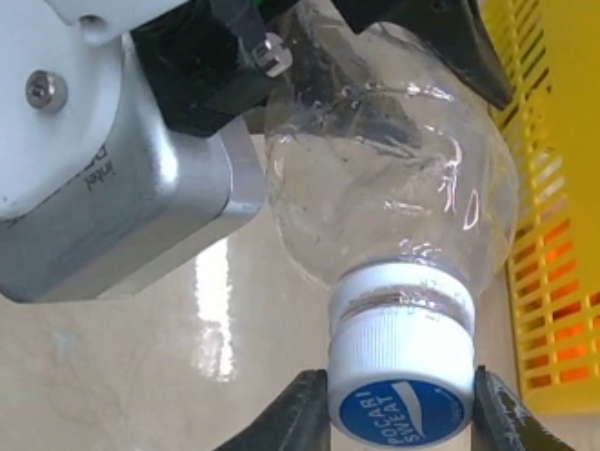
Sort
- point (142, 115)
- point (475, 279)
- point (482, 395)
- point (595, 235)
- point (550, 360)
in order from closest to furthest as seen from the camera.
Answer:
point (142, 115) < point (482, 395) < point (475, 279) < point (595, 235) < point (550, 360)

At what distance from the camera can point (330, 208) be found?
0.16m

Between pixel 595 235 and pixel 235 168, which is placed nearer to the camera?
pixel 235 168

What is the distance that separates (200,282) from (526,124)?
10.85 inches

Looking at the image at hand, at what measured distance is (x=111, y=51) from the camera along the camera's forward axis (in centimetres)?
10.1

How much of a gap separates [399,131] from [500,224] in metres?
0.04

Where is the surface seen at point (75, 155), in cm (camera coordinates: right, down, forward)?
(-3.0, -0.9, 10.4)

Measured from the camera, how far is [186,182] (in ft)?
0.34

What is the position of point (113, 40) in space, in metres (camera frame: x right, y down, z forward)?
(-0.024, -0.024, 0.100)

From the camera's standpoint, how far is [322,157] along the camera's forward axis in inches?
6.44

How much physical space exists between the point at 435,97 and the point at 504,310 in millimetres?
427

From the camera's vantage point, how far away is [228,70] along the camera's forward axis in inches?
4.08

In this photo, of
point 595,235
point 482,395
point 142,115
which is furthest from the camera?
point 595,235

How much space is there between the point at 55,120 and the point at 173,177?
0.02 m

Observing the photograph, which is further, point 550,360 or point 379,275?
point 550,360

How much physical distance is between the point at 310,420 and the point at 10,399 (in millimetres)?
386

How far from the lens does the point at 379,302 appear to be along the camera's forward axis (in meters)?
0.14

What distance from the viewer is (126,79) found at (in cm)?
10.1

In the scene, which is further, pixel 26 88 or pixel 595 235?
pixel 595 235

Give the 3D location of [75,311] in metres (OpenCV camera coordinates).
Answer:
(-0.142, 0.056, 0.480)

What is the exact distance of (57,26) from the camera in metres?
0.11

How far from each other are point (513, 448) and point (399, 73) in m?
0.10

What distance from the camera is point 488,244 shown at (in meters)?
0.16
